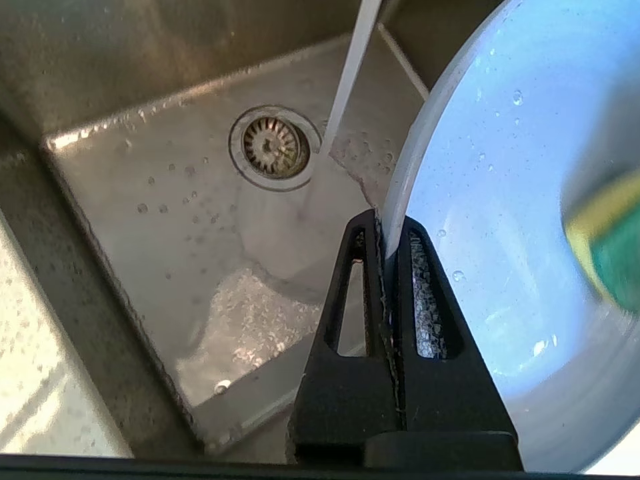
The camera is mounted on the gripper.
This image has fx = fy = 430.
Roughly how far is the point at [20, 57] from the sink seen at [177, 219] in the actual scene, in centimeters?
20.1 cm.
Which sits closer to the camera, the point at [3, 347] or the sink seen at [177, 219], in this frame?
The point at [3, 347].
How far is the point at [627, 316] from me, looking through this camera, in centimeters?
20.0 cm.
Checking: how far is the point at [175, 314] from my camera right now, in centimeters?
46.3 cm.
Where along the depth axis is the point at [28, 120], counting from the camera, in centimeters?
42.5 cm.
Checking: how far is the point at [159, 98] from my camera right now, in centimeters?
51.8 cm.
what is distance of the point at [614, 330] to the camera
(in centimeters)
20.0 cm.
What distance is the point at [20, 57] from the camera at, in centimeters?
36.0 cm.
